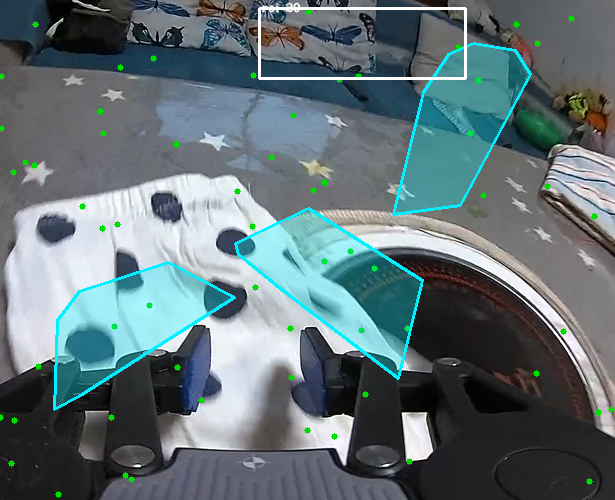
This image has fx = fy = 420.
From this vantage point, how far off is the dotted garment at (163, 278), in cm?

19 cm

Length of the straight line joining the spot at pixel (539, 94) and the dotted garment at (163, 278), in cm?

240 cm

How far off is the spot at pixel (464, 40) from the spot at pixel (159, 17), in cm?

146 cm

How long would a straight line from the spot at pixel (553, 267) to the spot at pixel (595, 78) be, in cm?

213 cm

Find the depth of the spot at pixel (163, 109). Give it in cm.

34 cm

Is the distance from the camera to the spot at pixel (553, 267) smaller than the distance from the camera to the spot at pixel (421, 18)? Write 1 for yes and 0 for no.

1

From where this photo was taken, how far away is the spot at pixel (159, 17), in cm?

133 cm

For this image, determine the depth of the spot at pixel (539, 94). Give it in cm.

195 cm

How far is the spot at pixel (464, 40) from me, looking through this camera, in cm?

183 cm

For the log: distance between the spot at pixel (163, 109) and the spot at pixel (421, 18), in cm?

191 cm

